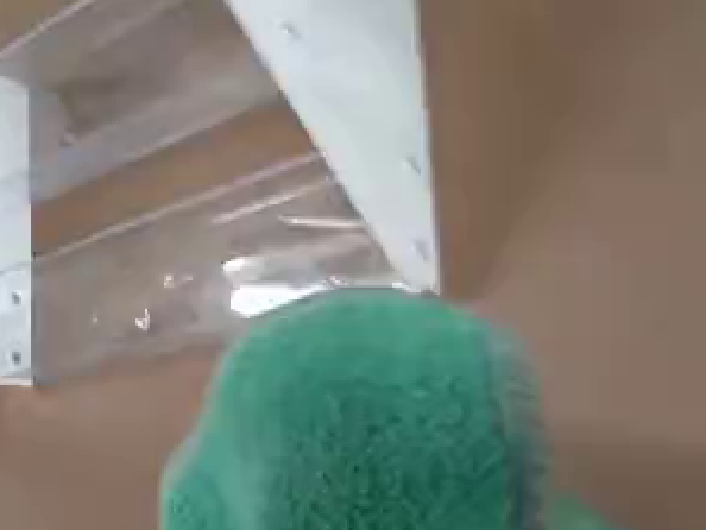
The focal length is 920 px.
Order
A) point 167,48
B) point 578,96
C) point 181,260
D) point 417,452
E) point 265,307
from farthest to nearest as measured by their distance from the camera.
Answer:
point 167,48
point 181,260
point 265,307
point 578,96
point 417,452

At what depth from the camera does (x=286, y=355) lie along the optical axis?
13.5 centimetres

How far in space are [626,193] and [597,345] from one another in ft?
0.224

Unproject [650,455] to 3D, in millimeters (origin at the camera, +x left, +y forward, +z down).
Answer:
(-126, 391, 81)

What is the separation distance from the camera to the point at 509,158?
45.9 centimetres

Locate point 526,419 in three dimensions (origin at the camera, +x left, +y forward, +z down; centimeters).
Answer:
(-2.4, 12.9, 2.2)

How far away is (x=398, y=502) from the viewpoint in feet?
0.389

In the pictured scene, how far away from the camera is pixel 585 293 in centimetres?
42.3

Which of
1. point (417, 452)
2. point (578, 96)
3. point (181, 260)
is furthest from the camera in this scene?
point (181, 260)

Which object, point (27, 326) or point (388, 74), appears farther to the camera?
point (27, 326)

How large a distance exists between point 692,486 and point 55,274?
457 mm

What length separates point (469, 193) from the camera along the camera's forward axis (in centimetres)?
46.7

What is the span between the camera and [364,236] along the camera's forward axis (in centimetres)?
50.0

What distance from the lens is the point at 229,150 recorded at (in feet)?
1.881

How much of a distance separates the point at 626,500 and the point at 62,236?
1.435 feet

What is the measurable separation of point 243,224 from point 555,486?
245 millimetres

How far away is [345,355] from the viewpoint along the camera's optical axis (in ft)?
0.437

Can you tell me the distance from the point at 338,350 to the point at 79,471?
521 mm

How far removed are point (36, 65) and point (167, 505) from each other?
64.9cm

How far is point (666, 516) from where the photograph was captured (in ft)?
1.254

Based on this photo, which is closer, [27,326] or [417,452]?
[417,452]

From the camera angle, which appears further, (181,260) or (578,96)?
(181,260)

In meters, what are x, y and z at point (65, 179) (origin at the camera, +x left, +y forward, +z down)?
(0.210, 0.669, -0.062)
